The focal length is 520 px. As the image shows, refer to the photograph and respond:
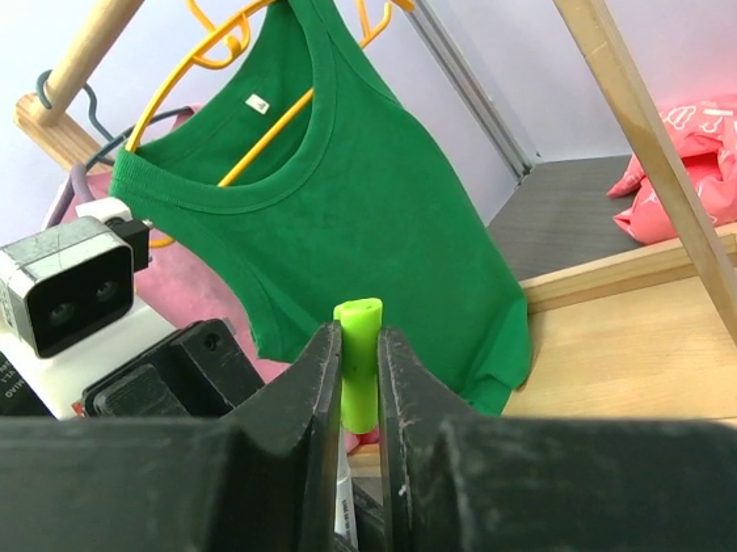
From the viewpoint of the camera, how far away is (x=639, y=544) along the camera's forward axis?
0.029m

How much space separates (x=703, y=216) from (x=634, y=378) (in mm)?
193

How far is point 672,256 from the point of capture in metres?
0.544

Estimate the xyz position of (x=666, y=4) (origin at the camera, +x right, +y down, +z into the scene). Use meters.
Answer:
(0.357, -0.325, 0.608)

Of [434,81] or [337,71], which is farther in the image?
[434,81]

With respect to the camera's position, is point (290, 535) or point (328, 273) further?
point (328, 273)

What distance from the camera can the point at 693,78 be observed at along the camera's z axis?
2.152ft

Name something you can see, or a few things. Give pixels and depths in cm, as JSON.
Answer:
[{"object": "lime-green pen cap", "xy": [358, 314], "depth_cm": 13.9}]

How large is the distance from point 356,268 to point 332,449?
1.285 ft

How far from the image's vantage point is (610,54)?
0.313m

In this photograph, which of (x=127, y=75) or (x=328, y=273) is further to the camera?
(x=127, y=75)

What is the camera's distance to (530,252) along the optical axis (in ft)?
2.557

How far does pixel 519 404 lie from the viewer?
587 millimetres

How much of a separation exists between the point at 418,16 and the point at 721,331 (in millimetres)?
655

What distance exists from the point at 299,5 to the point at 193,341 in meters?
0.358

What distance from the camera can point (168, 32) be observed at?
690 mm

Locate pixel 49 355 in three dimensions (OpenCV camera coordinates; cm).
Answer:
(-12.0, 3.0, 19.2)

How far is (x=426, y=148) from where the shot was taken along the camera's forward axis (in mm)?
532
